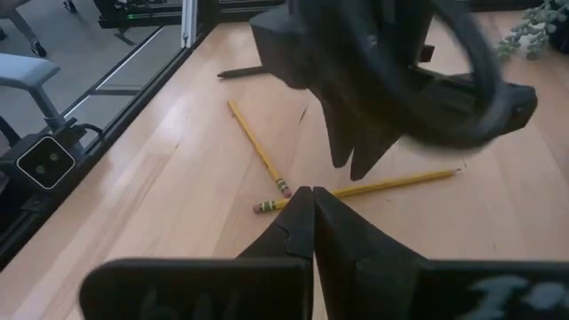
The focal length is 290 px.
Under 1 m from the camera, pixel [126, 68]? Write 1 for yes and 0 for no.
0
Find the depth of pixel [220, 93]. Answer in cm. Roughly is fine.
40
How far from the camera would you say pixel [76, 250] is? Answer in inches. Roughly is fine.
10
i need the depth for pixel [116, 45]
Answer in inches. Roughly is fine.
106
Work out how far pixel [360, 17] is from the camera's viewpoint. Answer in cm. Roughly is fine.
13
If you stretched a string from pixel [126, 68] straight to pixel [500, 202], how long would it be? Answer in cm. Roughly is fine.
267
